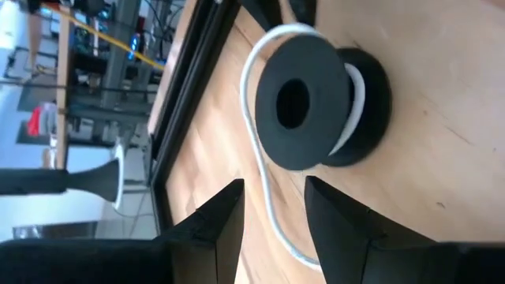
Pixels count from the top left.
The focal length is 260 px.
Please say distance from gripper finger tip until the spool seen at column 304, row 99. Use cm. Roughly is fine. Number only. -> 5
